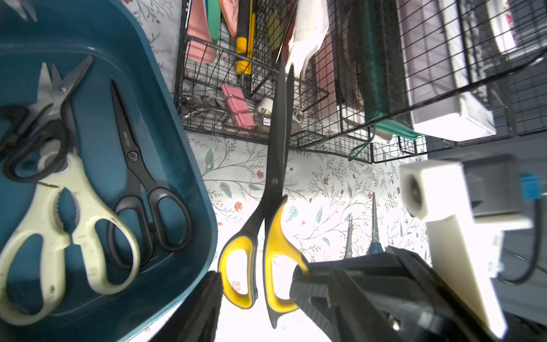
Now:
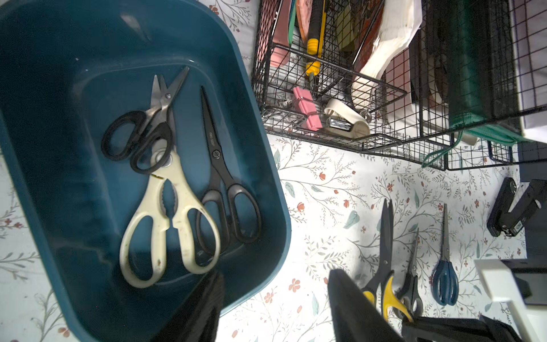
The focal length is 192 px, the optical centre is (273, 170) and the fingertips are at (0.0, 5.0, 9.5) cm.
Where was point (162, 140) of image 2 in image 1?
[55, 141]
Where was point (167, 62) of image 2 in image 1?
[61, 49]
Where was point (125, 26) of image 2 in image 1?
out of view
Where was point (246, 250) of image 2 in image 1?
[175, 259]
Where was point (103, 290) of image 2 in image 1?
out of view
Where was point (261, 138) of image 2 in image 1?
[179, 136]
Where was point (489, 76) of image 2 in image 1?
[385, 78]
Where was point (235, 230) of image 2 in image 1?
[160, 238]
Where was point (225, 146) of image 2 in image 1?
[145, 146]
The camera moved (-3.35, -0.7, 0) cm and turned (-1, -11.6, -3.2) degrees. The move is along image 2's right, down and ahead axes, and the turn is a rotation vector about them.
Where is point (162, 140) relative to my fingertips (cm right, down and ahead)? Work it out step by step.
In image 1: (55, 141)
Lens distortion: small
Without the rotation = (55, 141) rotated by (1, 11.6, 3.2) degrees = (129, 134)
Parallax in x = 129 - 162 = -33 px
Pixels from centre = 129 - 273 = -144 px
Depth = (focal length · move right - pixels from centre · move ahead) / parallax = (192 · (-3.35) - (-144) · 0) / (-33) = (-643.2 - 0) / (-33) = -643.2 / (-33) = 19.5 cm
Right of the camera ≈ -11.3 cm
Down from the camera ≈ -2.8 cm
Offset = (right, down, depth) - fingertips = (-11.3, -2.8, 19.5) - (0.0, 5.0, 9.5) = (-11.3, -7.8, 10.0) cm
Between the fingers? no
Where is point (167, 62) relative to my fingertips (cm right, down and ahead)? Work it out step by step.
In image 1: (61, 49)
Lens distortion: small
Without the rotation = (61, 49) rotated by (1, 11.6, 3.2) degrees = (136, 56)
Parallax in x = 136 - 167 = -31 px
Pixels from centre = 136 - 273 = -137 px
Depth = (focal length · move right - pixels from centre · move ahead) / parallax = (192 · (-3.35) - (-137) · 0) / (-31) = (-643.2 - 0) / (-31) = -643.2 / (-31) = 20.7 cm
Right of the camera ≈ -11.5 cm
Down from the camera ≈ -10.9 cm
Offset = (right, down, depth) - fingertips = (-11.5, -10.9, 20.7) - (0.0, 5.0, 9.5) = (-11.5, -15.9, 11.2) cm
Between the fingers? no
